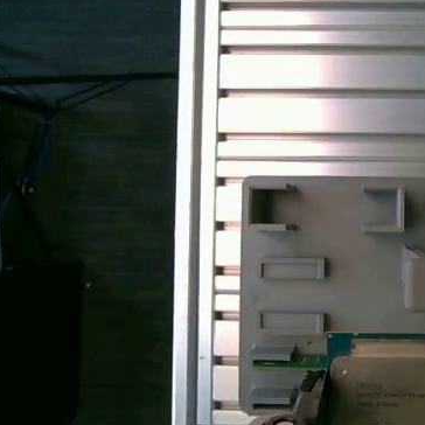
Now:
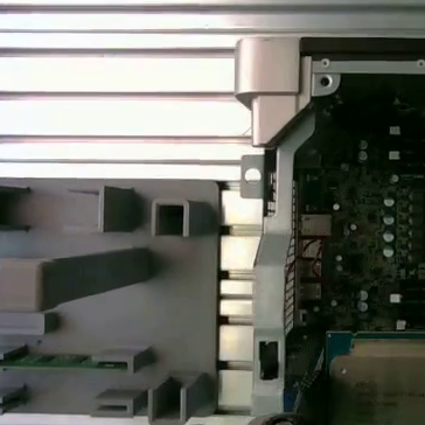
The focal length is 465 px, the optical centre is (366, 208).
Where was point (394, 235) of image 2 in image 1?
out of view
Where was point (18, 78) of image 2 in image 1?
[278, 74]
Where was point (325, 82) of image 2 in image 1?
out of view
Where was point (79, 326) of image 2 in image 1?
[350, 326]
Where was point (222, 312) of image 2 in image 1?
out of view
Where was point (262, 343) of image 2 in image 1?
out of view
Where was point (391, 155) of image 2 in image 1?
out of view
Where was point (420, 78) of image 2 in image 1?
out of view
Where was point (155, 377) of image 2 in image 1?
out of view
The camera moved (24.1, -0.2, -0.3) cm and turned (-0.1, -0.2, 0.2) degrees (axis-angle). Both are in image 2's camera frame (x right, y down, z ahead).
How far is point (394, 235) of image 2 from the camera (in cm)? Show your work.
Same point in image 1: out of view, so can't triangulate
Depth by eye ≈ 38.5 cm
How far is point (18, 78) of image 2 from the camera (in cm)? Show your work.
Same point in image 1: (278, 74)
Lens distortion: too large to triangulate
Depth by eye ≈ 41.9 cm
